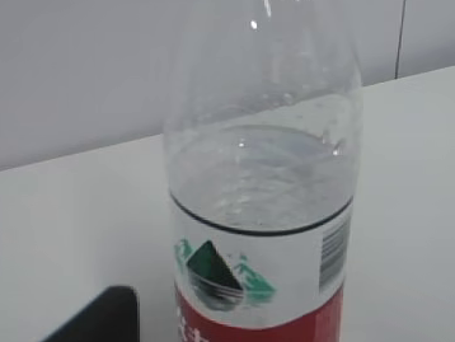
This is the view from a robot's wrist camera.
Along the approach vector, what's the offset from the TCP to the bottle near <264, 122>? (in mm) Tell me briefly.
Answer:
The bottle near <264, 122>: 70 mm.
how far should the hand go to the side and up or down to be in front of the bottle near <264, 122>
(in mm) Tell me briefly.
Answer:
14 mm left and 17 mm up.
